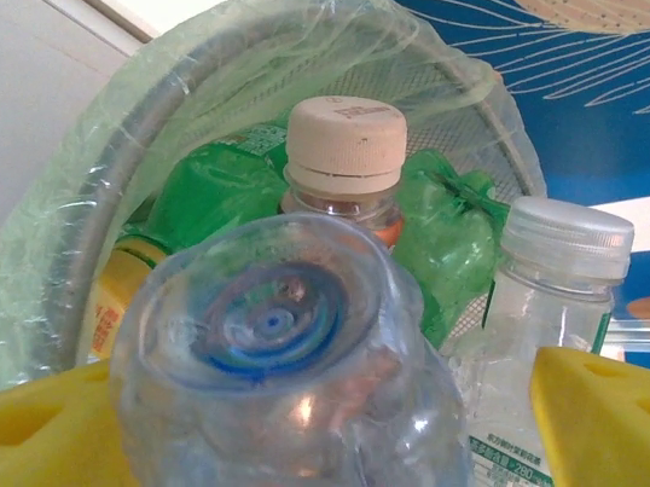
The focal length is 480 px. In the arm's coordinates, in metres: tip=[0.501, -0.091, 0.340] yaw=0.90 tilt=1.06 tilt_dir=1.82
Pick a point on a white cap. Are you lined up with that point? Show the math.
White cap: pixel (581, 242)
Spot straight below the gripper: (234, 370)
Error right in the picture ≈ 0.091 m
Error up in the picture ≈ 0.038 m
Picture right, in the arm's axes = (cos(yaw), sin(yaw)) = (cos(0.90), sin(0.90)) = (0.622, 0.783)
Picture up, in the arm's axes = (-sin(yaw), cos(yaw)) = (-0.783, 0.622)
Move = error right × picture right + error up × picture up = 0.091 × (0.622, 0.783) + 0.038 × (-0.783, 0.622) = (0.027, 0.095) m
Goal = tip + move = (0.501, -0.091) + (0.027, 0.095) = (0.528, 0.004) m
Distance to move = √(0.027² + 0.095²) = 0.099 m
Lined up (within 0.02 m)? 0.099 ≥ 0.02, so no
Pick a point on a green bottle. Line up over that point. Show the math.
Green bottle: pixel (447, 244)
Spot straight below the gripper: (234, 370)
Error right in the picture ≈ 0.087 m
Error up in the picture ≈ 0.043 m
Picture right, in the arm's axes = (cos(yaw), sin(yaw)) = (cos(0.90), sin(0.90)) = (0.622, 0.783)
Picture up, in the arm's axes = (-sin(yaw), cos(yaw)) = (-0.783, 0.622)
Move = error right × picture right + error up × picture up = 0.087 × (0.622, 0.783) + 0.043 × (-0.783, 0.622) = (0.020, 0.095) m
Goal = tip + move = (0.501, -0.091) + (0.020, 0.095) = (0.521, 0.004) m
Distance to move = √(0.020² + 0.095²) = 0.097 m
Lined up before the move (within 0.02 m)? 0.097 ≥ 0.02, so no
